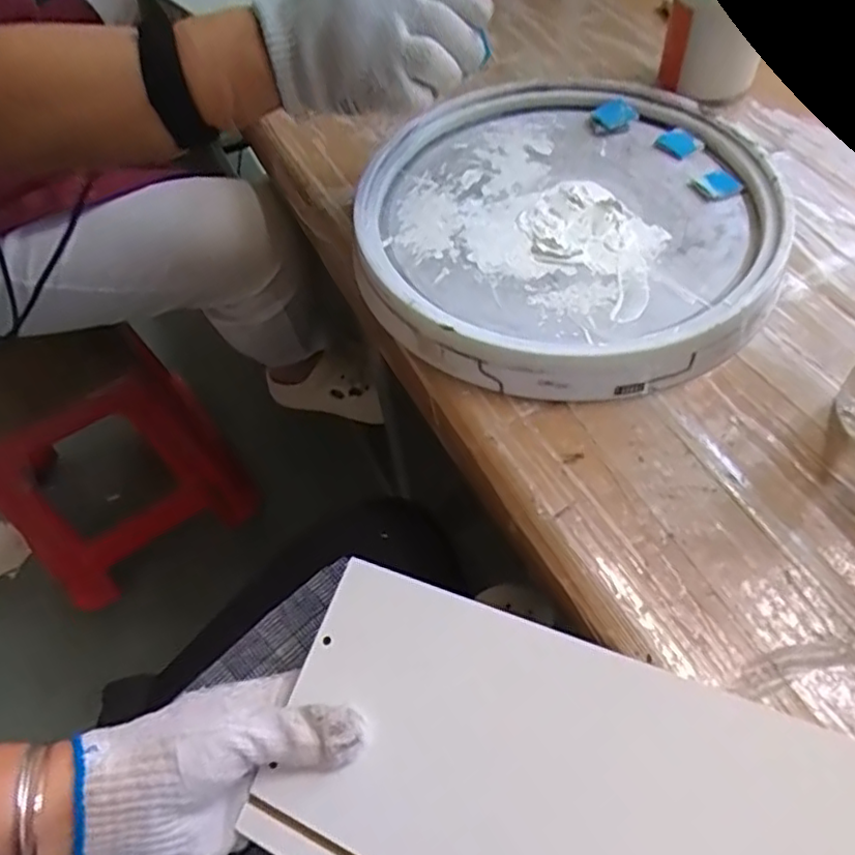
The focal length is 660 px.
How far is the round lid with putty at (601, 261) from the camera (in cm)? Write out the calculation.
Edges: (355, 242), (792, 242)
Physical size ≈ 31.1 cm
Size in pixels = 792 − 355 = 437 px
Depth = focal length × physical size ÷ size in pixels = 660 × 31.1 ÷ 437 = 47.0 cm
